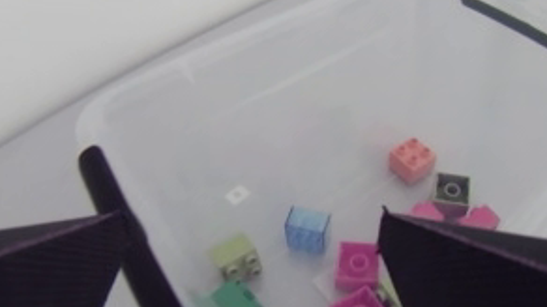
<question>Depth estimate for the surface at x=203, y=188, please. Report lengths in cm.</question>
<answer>I'd estimate 27.7 centimeters.</answer>
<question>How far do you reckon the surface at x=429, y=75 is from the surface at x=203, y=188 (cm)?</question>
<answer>Close to 21.0 centimeters.</answer>
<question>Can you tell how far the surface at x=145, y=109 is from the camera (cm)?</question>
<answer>Roughly 22.5 centimeters.</answer>
